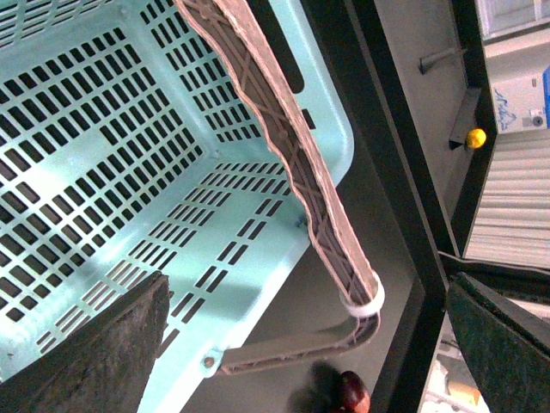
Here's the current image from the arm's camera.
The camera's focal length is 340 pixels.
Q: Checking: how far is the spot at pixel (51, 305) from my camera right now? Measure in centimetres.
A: 33.2 cm
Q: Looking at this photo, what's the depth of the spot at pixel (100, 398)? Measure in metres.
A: 0.070 m
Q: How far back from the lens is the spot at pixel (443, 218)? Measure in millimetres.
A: 964 mm
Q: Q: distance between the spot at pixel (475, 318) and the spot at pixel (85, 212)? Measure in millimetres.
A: 369 mm
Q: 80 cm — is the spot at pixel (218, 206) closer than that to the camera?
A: Yep
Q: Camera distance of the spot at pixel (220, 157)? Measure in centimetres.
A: 46.6 cm
